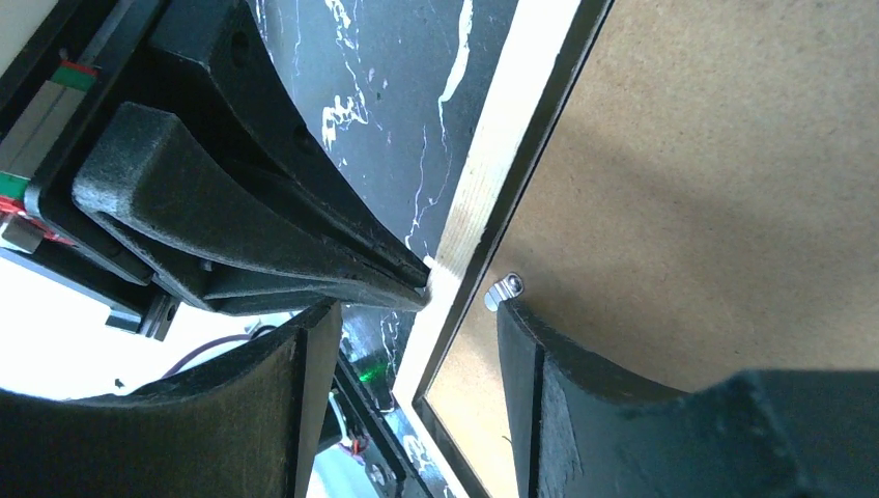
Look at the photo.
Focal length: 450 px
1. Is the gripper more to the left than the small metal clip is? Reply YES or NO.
YES
